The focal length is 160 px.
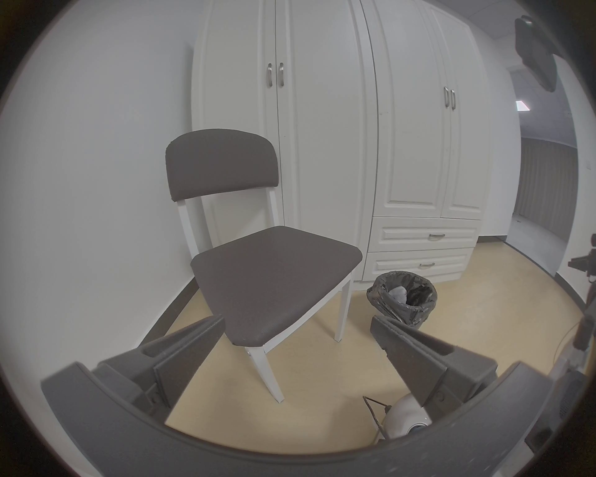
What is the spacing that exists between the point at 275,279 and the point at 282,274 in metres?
0.02

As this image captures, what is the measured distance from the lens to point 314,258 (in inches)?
15.94

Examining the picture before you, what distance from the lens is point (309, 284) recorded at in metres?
0.31

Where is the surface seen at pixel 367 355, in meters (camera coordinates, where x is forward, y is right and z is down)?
(0.524, 0.280, 0.465)

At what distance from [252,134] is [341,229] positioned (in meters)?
0.53

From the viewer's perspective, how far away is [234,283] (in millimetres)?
316

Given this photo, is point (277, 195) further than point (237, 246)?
Yes

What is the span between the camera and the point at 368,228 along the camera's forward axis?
70.4 centimetres

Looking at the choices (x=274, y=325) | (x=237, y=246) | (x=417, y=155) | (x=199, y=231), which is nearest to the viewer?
(x=274, y=325)

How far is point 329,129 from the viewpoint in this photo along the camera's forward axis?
545 millimetres

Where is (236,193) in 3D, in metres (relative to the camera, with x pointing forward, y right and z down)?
(0.667, -0.272, -0.202)

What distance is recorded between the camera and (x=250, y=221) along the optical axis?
0.72 meters

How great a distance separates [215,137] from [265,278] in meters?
0.44

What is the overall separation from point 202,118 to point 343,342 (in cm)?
113.7

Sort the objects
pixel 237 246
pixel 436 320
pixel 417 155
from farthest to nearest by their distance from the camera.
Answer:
pixel 436 320
pixel 417 155
pixel 237 246

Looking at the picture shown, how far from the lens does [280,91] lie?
1.598ft

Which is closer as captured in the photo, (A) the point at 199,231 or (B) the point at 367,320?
(B) the point at 367,320

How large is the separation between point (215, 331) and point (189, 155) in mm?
479

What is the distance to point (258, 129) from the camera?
555mm

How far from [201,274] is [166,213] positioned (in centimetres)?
58.0

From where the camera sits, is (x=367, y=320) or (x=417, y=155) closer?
(x=417, y=155)

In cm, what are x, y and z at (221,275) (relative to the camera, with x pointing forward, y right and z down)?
(34.4, -17.5, 8.4)

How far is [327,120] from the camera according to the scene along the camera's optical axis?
529 mm
